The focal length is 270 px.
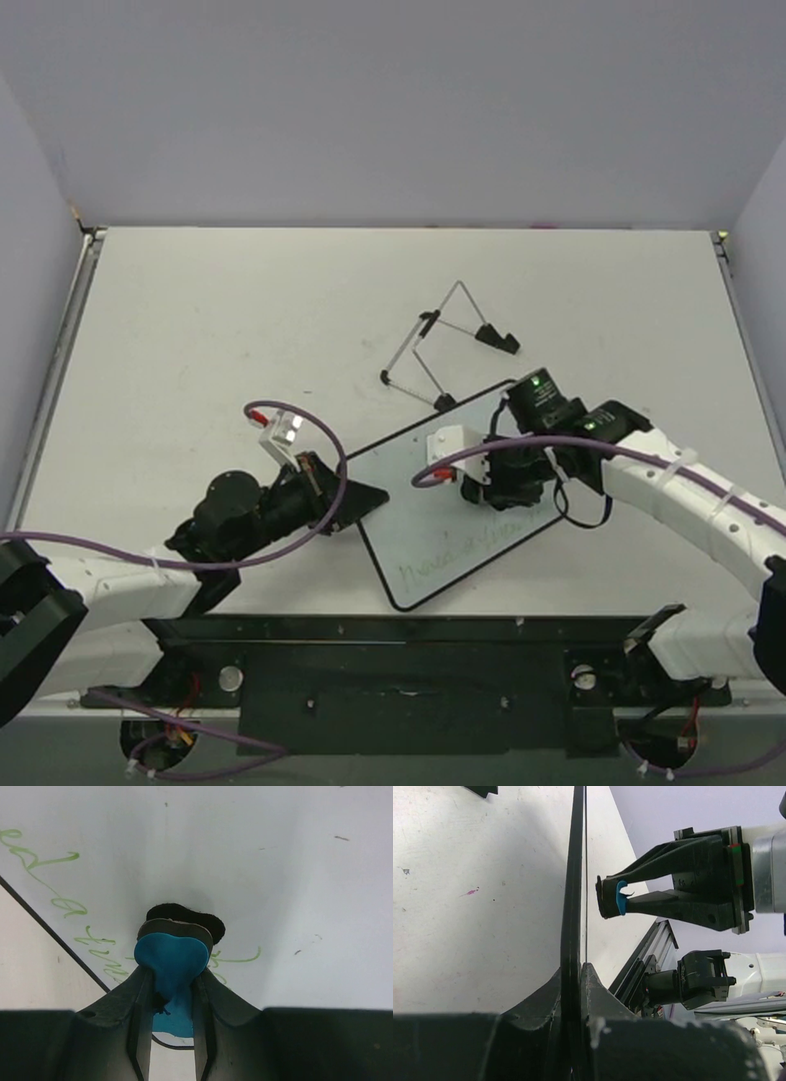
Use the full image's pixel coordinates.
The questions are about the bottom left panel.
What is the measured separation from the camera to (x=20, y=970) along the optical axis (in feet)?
0.68

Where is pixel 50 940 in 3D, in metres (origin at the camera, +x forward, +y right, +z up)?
(0.207, -0.118, -0.006)

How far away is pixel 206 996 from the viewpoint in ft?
0.31

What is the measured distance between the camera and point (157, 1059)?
0.869ft

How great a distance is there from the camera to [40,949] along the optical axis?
207 millimetres

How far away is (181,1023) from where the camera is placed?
144 mm

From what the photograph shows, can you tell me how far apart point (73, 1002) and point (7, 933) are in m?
0.08

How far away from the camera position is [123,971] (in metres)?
0.23

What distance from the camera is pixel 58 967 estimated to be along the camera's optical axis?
0.21 meters

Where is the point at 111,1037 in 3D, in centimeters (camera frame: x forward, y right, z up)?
(4.6, -1.5, -1.8)

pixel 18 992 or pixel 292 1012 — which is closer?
pixel 292 1012

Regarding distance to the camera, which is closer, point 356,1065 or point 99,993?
point 356,1065

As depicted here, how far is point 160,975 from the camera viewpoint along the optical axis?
0.401 ft

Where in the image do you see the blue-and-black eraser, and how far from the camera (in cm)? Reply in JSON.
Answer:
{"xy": [173, 954], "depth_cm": 11.6}

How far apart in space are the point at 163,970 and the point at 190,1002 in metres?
0.02

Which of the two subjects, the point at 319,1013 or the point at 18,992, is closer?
the point at 319,1013

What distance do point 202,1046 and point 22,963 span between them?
0.18 metres

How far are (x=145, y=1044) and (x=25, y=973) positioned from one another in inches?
6.38
